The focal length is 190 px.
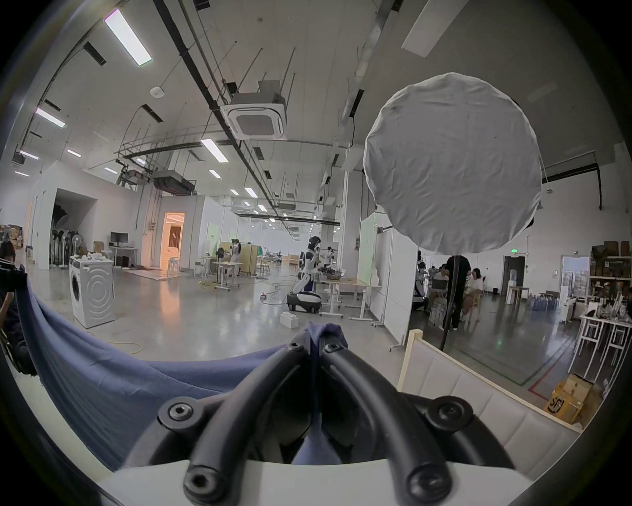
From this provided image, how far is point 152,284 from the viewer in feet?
12.754

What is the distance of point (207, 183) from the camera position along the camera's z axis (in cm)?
659.6

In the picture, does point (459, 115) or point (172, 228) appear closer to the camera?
point (459, 115)

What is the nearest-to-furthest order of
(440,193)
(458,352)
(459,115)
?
(459,115), (440,193), (458,352)

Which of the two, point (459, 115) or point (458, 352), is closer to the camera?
point (459, 115)

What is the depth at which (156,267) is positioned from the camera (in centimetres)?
560.2

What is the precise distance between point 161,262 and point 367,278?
724.9 cm

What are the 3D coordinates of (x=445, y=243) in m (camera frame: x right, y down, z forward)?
(0.637, -0.045, 0.800)

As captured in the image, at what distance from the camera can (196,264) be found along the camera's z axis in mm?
5722

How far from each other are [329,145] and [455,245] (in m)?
6.214

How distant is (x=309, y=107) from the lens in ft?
13.579

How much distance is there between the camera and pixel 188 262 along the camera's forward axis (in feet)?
19.404

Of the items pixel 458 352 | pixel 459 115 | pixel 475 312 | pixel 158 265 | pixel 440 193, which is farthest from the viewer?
pixel 158 265

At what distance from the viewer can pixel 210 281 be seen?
536.2 centimetres

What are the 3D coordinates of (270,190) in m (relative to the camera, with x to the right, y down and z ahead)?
(-1.927, -2.668, 7.691)

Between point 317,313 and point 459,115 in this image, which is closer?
point 459,115

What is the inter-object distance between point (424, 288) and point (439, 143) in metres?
4.906

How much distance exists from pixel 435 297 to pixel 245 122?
5.343m

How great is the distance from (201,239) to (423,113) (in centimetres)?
725.4

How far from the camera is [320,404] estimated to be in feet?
0.267

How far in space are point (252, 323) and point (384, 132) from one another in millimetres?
3138

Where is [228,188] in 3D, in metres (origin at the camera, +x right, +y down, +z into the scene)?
(-3.649, -2.678, 7.067)

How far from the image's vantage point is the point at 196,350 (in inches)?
68.74
